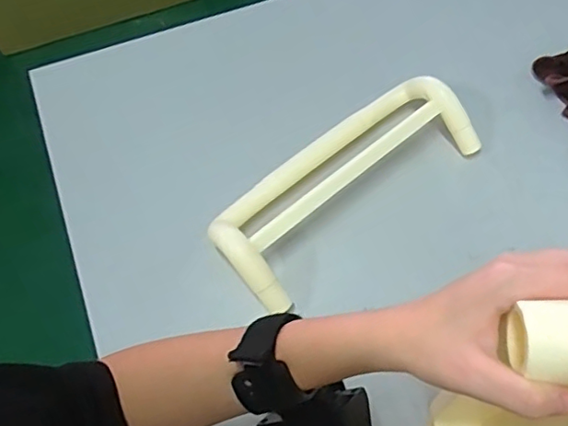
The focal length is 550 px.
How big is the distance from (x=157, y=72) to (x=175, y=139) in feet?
0.471

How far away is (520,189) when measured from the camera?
0.632 m

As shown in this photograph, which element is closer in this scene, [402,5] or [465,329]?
[465,329]

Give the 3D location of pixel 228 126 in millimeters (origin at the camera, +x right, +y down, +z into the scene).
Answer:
(-92, -148, 966)

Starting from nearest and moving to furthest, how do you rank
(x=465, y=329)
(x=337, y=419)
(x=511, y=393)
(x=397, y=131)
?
1. (x=511, y=393)
2. (x=465, y=329)
3. (x=337, y=419)
4. (x=397, y=131)

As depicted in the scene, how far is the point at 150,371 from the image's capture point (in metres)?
0.356

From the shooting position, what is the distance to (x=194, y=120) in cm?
94.1

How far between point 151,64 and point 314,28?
9.81 inches

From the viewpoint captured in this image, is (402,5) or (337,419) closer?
(337,419)

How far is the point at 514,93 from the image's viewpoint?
0.703m

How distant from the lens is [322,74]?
3.045ft

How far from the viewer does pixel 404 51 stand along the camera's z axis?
0.907 meters

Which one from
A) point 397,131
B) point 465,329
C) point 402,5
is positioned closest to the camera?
point 465,329

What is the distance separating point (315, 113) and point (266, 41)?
0.170 m

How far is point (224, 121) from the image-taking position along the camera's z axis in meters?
0.955

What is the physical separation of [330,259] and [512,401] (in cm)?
42.1

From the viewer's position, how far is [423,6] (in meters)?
0.850

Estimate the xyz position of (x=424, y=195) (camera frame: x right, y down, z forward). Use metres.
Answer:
(0.168, -0.021, 0.644)

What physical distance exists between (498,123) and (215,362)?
49.9 centimetres

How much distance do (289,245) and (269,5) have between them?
15.06 inches

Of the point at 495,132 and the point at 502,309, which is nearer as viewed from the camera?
the point at 502,309

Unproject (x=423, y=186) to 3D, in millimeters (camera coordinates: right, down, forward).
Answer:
(167, -32, 646)

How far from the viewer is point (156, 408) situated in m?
0.358
